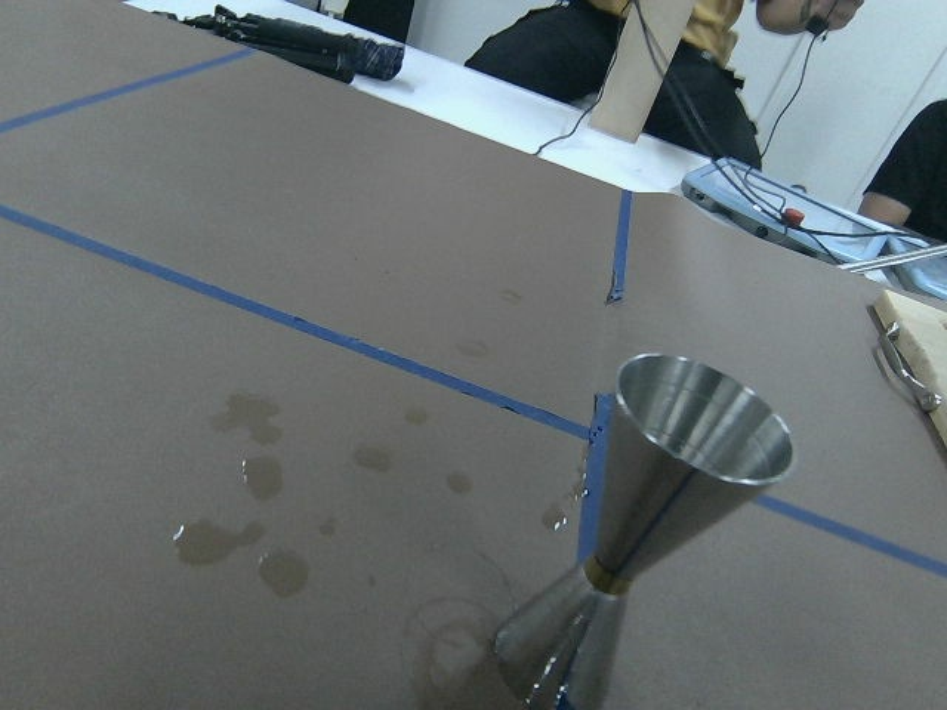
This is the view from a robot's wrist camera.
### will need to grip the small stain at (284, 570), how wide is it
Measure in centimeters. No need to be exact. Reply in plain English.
The physical width of the small stain at (284, 570) comes out to 2 cm.

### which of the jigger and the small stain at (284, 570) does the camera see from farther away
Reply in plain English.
Of the jigger and the small stain at (284, 570), the one with the larger depth is the small stain.

